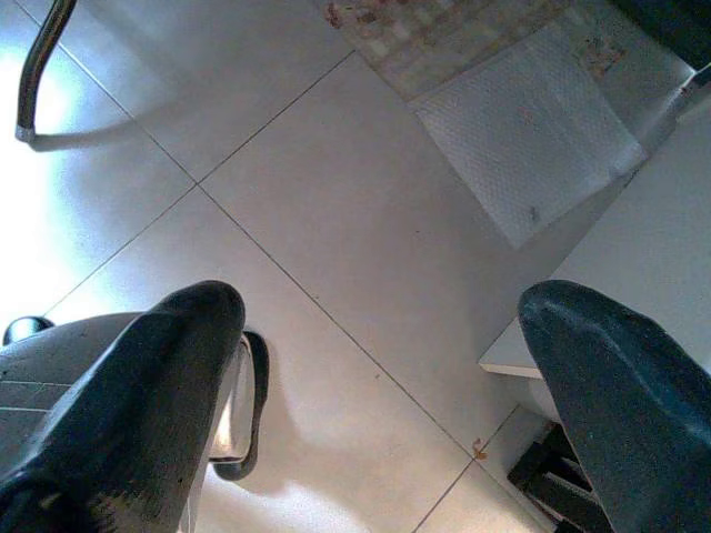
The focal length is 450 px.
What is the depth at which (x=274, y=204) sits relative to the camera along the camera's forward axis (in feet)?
2.170

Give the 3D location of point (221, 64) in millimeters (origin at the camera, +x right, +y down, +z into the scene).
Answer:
(-199, -297, 681)

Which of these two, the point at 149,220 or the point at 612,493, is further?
the point at 149,220

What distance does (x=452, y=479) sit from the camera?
638mm

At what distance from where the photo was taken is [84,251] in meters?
0.620

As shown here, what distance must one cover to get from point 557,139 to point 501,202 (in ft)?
0.499

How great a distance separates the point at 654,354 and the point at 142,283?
0.651m

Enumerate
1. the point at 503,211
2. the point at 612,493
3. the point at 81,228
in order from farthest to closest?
the point at 503,211 > the point at 81,228 > the point at 612,493

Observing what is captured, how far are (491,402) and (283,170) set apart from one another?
46.0 centimetres

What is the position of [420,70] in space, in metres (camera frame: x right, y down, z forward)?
(0.109, -0.308, 0.726)

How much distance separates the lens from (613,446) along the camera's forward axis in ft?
0.235

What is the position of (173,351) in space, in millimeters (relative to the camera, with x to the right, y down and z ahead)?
(-28, 14, 69)

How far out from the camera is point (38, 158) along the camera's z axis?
24.75 inches

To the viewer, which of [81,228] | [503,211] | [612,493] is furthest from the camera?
[503,211]

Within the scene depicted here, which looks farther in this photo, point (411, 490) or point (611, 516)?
point (411, 490)

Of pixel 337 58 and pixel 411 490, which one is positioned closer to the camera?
pixel 411 490

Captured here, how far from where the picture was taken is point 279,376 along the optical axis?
0.629 m

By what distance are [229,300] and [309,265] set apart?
0.559m

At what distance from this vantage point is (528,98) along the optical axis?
2.434 feet

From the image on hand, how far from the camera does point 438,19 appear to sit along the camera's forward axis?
74.6 centimetres

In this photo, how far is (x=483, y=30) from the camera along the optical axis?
0.753m

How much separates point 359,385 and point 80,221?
0.452 metres
